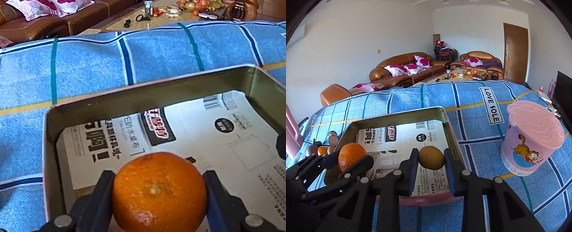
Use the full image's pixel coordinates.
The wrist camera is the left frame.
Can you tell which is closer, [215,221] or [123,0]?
[215,221]

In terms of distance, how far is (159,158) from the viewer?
0.11 m

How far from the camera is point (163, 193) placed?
0.306 feet

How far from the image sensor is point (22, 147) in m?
0.20

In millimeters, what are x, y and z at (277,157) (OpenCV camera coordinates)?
(115, 36, 175)

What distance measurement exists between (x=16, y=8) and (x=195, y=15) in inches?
62.73

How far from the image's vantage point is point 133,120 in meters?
0.21

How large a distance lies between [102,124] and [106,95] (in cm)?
2.9

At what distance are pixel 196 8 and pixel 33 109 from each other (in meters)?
1.71

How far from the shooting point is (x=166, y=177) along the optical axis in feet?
0.32

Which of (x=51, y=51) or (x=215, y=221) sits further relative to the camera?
(x=51, y=51)

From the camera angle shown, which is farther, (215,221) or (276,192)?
(276,192)

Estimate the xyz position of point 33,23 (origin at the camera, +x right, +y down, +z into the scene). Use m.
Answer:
(-0.901, -0.752, 1.647)

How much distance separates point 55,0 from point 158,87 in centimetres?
230.3

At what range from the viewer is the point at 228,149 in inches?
7.41

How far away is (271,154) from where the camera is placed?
17.9 centimetres

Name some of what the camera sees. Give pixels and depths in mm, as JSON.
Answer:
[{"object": "blue checked cloth", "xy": [12, 92], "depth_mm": 217}, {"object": "rectangular metal tin", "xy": [149, 90], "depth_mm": 197}]

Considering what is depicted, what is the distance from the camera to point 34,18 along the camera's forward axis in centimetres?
172.0
